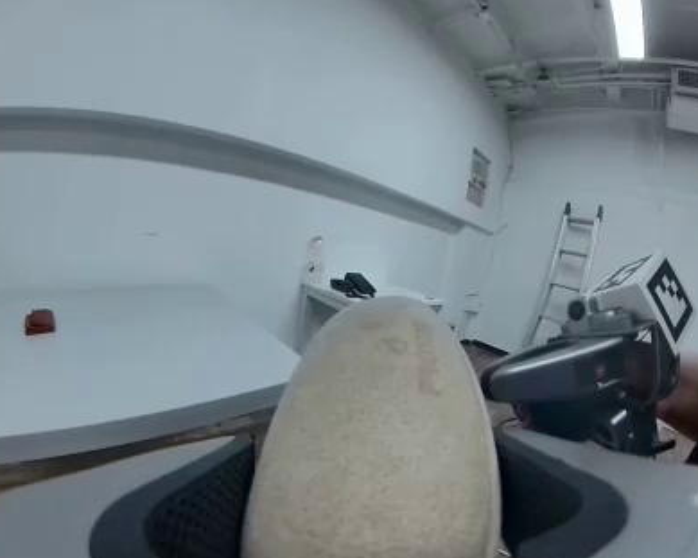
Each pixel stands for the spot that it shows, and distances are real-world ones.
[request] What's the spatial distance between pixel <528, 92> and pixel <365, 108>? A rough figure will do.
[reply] 2.2 metres.
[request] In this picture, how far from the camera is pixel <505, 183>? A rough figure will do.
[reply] 2.9 metres.
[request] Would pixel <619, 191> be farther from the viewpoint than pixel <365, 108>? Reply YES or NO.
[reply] YES.
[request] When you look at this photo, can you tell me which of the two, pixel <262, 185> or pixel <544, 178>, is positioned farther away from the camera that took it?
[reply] Pixel <544, 178>.
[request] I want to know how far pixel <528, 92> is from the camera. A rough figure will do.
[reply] 2.3 metres.
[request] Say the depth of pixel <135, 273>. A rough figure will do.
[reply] 1.1 metres.
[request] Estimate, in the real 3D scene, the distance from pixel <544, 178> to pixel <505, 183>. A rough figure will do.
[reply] 0.5 metres.
